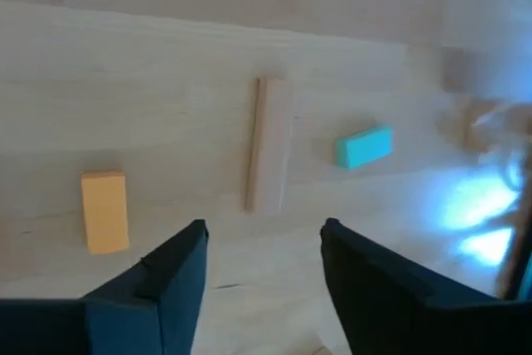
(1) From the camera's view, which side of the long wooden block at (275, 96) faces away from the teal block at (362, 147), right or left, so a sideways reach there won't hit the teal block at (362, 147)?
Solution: left
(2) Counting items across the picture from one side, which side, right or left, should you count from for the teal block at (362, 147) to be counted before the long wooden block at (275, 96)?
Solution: right
